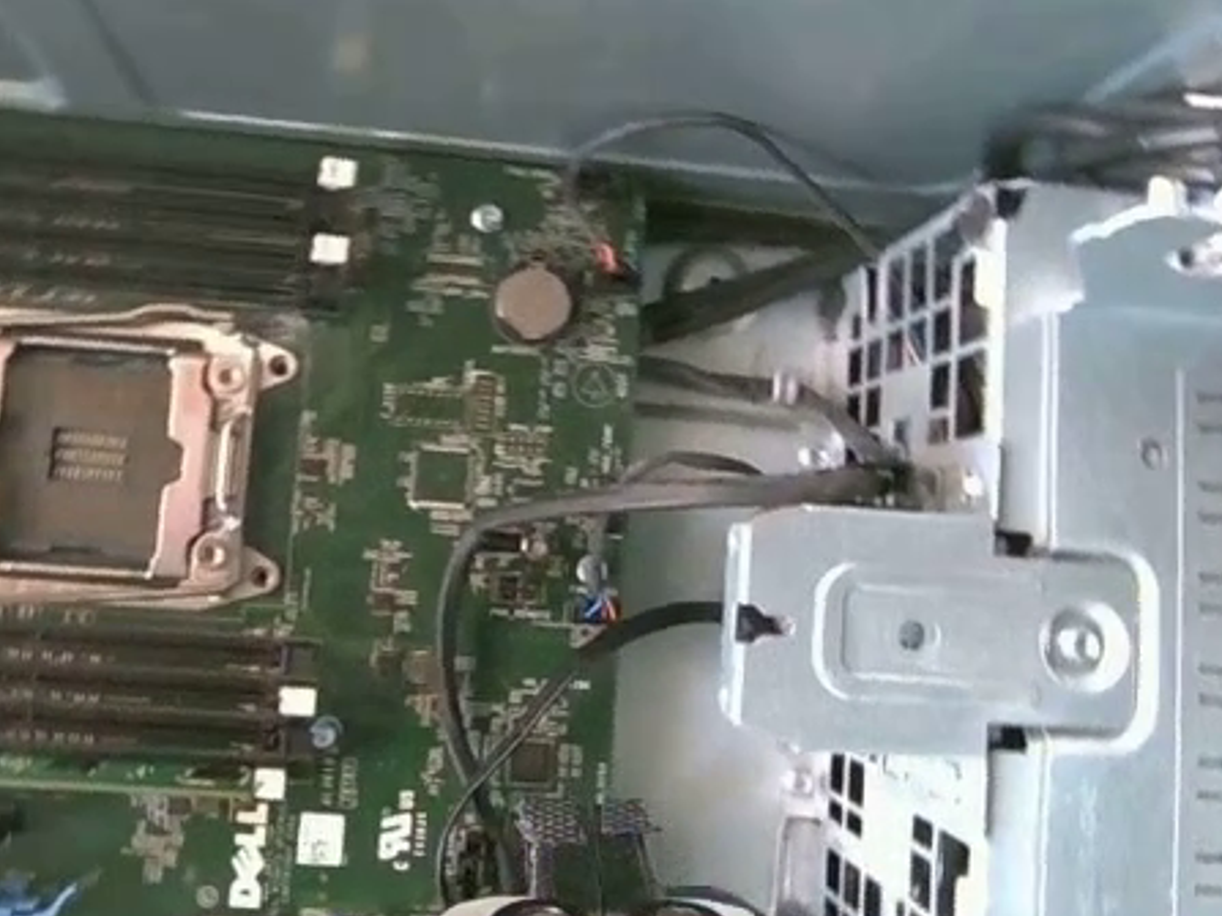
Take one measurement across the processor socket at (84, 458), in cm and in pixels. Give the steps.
True span ≈ 7.4 cm
Opposite edges: (78, 599), (91, 315)
Span in pixels = √((91 − 78)² + (599 − 315)²) = 284 px
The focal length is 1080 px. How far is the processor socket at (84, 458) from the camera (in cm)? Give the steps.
Distance = focal length × true span ÷ span in pixels = 1080 × 7.4 ÷ 284 = 28.1 cm
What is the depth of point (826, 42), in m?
0.22
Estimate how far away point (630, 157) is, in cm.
29.1
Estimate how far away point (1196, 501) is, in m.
0.23
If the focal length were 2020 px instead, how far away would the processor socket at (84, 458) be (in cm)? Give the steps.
Distance = focal length × true span ÷ span in pixels = 2020 × 7.4 ÷ 284 = 52.6 cm
